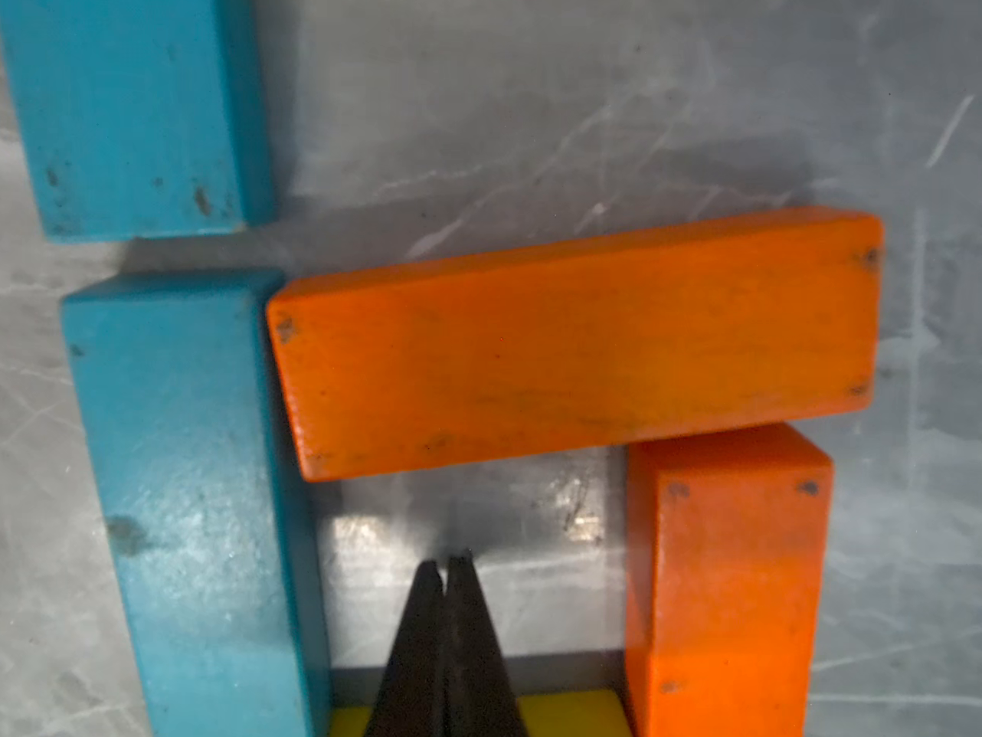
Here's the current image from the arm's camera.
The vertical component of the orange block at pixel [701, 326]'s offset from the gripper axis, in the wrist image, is 5 cm up.
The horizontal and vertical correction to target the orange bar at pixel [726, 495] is 4 cm to the right and 2 cm up.
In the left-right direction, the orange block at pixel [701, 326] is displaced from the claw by 4 cm to the right.
